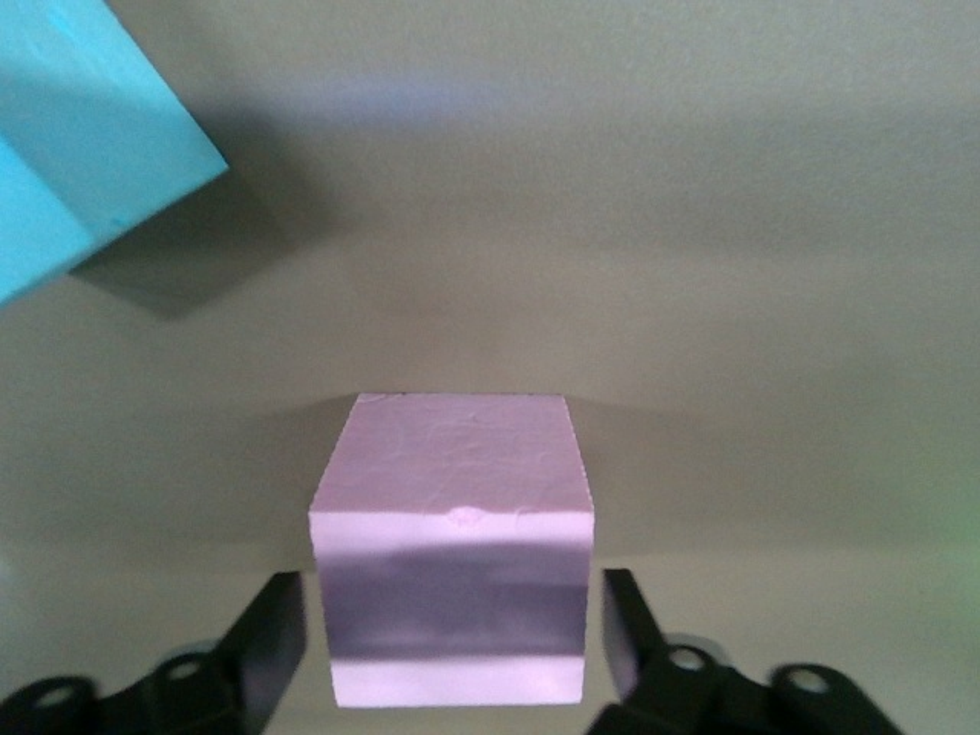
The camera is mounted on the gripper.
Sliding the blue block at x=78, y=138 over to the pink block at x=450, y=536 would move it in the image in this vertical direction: down.
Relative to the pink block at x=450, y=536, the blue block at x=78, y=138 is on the left in the image.
